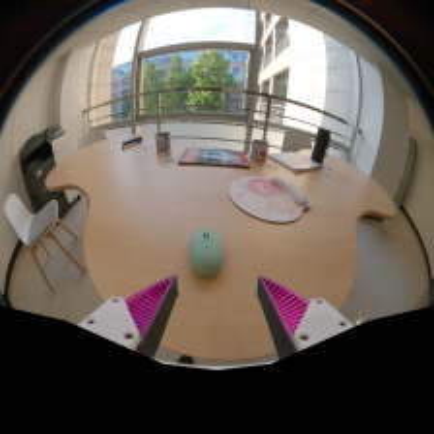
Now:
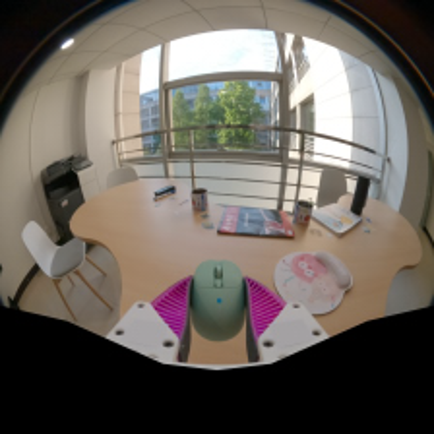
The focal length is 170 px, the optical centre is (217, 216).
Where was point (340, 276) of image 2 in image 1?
[296, 195]
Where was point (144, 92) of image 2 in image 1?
[117, 64]
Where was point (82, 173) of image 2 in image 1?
[55, 142]
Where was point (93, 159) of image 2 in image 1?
[66, 128]
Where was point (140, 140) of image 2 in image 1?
[109, 107]
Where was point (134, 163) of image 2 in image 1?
[103, 129]
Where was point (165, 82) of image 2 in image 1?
[140, 52]
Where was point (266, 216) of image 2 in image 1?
[225, 154]
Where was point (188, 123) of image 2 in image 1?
[158, 87]
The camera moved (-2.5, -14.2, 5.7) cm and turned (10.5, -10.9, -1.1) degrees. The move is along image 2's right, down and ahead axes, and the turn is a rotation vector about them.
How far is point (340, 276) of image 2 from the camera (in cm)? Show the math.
In image 1: (296, 195)
Lens distortion: too large to triangulate
Depth ≈ 35.9 cm
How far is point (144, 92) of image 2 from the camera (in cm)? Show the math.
In image 1: (117, 64)
Lens distortion: too large to triangulate
Depth ≈ 189.5 cm
